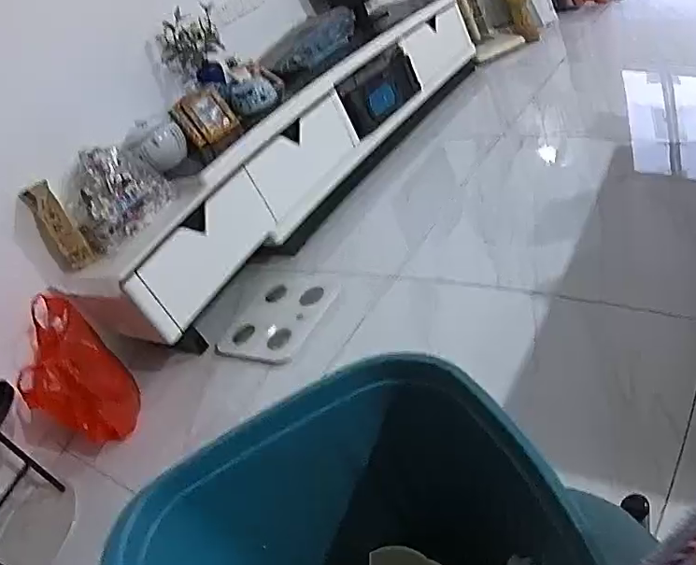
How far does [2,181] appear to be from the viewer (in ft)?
4.44

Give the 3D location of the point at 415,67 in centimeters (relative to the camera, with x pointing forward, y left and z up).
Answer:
(214.5, -25.1, 86.1)

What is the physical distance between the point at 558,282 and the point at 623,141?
705 millimetres

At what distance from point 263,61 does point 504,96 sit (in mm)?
919

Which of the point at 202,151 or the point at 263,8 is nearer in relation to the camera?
the point at 202,151

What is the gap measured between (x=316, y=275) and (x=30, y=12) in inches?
46.93

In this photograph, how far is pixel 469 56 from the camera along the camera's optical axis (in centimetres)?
246.1

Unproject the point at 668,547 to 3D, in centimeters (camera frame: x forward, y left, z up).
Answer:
(10.0, -7.0, -5.3)

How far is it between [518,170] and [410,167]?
400mm

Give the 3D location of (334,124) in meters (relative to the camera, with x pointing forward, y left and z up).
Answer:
(1.835, 0.043, 0.523)

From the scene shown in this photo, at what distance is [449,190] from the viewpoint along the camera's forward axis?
172.7 centimetres

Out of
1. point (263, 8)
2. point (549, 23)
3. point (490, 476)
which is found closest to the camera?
point (490, 476)

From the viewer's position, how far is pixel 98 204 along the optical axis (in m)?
1.47

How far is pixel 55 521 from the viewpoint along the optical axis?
1270 millimetres

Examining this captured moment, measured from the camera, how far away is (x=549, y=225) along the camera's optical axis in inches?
55.65

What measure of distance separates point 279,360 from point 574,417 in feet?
2.35

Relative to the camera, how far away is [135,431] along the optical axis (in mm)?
1413

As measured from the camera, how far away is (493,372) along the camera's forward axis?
1.10 meters

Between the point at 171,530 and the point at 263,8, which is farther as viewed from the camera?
the point at 263,8

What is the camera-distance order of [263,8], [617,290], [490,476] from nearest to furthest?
[490,476]
[617,290]
[263,8]

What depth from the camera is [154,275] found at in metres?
1.40

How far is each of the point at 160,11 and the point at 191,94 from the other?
35.5 cm
